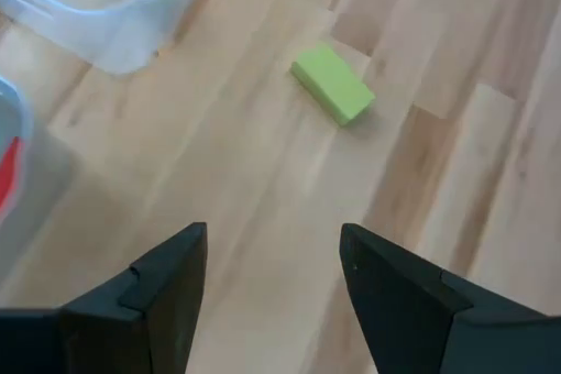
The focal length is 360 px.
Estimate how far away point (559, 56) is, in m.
0.30
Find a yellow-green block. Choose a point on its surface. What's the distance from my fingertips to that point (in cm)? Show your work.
Where the fingertips would meet: at (280, 241), depth: about 11.0 cm
Yellow-green block: at (322, 70), depth: about 25.6 cm
Ahead = object depth - fingertip depth = 25.6 - 11.0 = 14.6 cm
Right of the fingertips: about 4.4 cm
Down from the fingertips: about -9.7 cm
Distance = sqrt(ahead^2 + right^2 + down^2) = sqrt(14.6^2 + 4.4^2 + (-9.7)^2) = 18.1 cm
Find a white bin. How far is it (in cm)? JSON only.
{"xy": [114, 34], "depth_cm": 20.6}
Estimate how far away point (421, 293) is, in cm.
6.8
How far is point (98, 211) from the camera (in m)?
0.23
